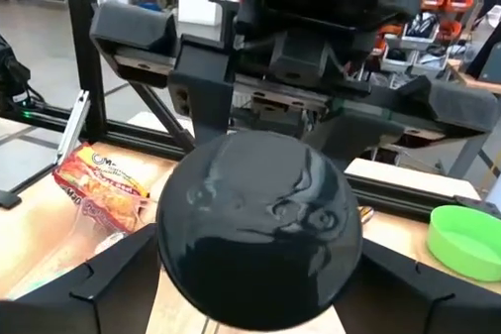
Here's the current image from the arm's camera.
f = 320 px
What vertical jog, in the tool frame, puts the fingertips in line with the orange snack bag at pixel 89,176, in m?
Down 0.09 m
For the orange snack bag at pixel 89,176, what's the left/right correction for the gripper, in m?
Left 0.17 m
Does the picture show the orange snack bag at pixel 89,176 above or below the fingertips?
Above
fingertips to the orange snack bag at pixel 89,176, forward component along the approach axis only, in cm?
30 cm
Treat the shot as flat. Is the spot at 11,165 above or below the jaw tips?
Above
